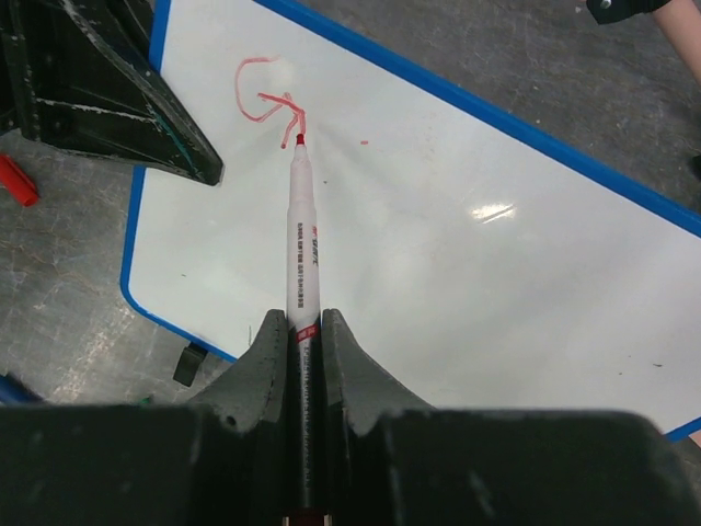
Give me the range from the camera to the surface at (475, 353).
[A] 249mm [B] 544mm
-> [A] 249mm
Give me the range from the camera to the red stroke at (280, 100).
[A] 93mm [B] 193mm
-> [B] 193mm
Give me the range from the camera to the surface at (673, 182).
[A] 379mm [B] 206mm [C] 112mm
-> [A] 379mm
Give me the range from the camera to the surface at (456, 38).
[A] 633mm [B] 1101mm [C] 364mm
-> [C] 364mm
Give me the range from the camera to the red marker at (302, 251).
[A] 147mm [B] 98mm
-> [A] 147mm
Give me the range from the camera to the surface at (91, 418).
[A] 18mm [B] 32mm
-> [B] 32mm
